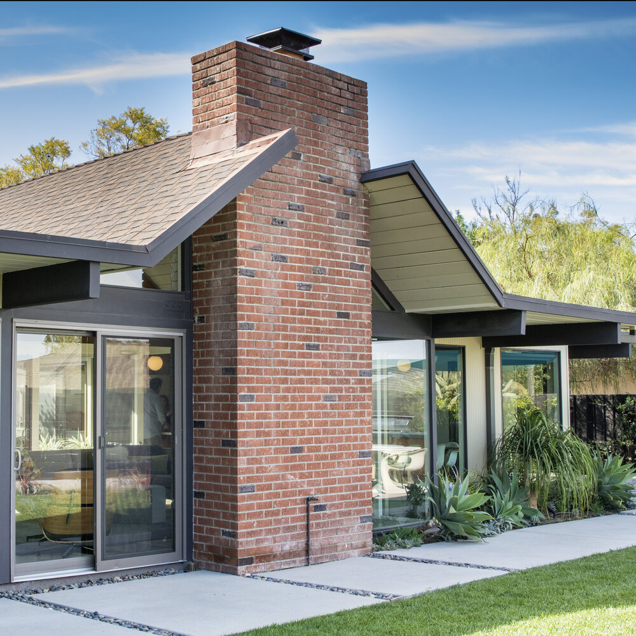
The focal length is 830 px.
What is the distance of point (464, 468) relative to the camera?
11.4m

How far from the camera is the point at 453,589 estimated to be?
659 cm

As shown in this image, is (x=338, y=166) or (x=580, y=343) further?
(x=580, y=343)

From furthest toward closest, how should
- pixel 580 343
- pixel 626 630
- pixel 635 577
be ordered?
pixel 580 343, pixel 635 577, pixel 626 630

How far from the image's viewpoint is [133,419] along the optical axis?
24.2 feet

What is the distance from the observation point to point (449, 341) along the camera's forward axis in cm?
1116

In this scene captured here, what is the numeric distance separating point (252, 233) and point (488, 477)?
5.78 m

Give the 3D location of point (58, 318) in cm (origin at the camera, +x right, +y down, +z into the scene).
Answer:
(-214, 1, 686)

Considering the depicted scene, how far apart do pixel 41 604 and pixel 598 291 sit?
15.7 metres

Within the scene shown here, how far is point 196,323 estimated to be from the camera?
779 centimetres

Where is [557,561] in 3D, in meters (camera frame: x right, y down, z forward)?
(2.25, 2.29, 7.82)

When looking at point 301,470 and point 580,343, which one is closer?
point 301,470

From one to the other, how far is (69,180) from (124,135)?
19111mm

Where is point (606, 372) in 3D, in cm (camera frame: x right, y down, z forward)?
(729, 137, 2103)

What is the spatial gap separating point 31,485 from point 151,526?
1192mm

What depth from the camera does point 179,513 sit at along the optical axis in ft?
25.1

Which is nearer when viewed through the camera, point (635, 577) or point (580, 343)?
point (635, 577)

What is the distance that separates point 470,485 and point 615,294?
9.51m

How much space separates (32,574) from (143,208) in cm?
309

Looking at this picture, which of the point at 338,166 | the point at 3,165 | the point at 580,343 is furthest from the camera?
the point at 3,165

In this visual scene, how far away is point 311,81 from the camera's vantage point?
824 centimetres

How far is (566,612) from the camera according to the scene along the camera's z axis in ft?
19.2

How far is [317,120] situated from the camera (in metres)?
8.23
